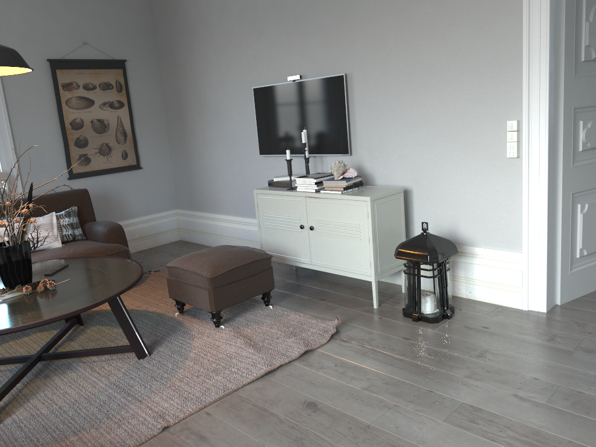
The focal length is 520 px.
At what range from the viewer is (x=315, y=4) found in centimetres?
393

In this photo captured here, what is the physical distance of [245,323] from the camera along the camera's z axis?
334 centimetres

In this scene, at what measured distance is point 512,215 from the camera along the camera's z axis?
3.18 m

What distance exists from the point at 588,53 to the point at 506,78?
503 mm

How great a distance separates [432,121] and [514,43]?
687 millimetres

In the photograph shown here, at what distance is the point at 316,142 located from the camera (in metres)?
4.16

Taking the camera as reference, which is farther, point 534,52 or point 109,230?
point 109,230

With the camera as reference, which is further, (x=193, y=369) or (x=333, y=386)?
(x=193, y=369)

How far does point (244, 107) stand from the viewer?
475cm

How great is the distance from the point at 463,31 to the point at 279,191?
65.0 inches

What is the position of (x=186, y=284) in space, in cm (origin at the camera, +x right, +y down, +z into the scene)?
(-72, 42, 336)

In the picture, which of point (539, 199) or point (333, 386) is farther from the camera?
point (539, 199)

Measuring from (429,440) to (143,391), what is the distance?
4.66ft

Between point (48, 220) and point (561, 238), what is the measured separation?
12.2 feet

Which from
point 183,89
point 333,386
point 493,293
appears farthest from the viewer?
point 183,89

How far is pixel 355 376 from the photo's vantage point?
259 centimetres

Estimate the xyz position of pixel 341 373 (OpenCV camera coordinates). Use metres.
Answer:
(0.22, 0.78, 2.63)

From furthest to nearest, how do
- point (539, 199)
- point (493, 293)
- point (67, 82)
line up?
point (67, 82)
point (493, 293)
point (539, 199)

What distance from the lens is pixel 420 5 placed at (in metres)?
3.33

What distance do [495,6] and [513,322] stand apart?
1852mm

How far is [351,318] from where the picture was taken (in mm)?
3312

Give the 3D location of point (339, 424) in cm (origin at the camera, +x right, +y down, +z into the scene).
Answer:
(18, 88, 222)

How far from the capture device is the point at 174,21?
5.24 m
